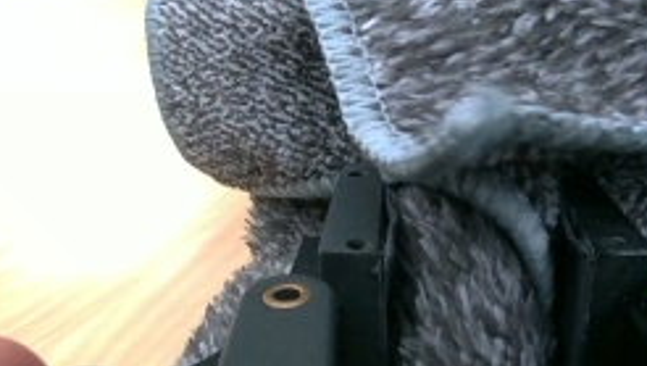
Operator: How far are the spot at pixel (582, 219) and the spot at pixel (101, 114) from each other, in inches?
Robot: 12 inches.
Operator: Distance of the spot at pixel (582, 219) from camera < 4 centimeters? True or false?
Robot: False.
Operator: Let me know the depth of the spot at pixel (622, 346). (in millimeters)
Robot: 76 millimeters.
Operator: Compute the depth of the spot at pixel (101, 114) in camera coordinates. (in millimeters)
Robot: 331 millimeters.
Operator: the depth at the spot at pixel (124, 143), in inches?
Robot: 12 inches.
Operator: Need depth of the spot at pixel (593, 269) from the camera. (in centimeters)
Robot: 7 centimeters.
